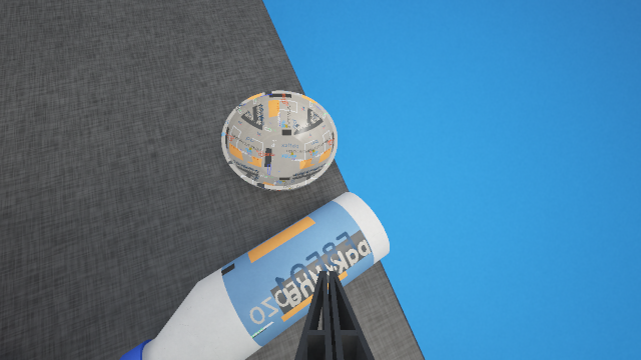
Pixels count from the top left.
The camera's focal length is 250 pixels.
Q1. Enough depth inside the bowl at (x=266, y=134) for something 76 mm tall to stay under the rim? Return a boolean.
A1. false

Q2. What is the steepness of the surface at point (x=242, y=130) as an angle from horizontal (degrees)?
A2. 58

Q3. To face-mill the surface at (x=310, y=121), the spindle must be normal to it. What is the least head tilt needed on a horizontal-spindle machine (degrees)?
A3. 32

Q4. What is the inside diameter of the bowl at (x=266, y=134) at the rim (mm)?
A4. 93

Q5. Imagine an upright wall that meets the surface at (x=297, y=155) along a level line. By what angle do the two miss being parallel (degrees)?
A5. 90

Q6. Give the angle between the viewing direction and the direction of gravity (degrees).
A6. 23

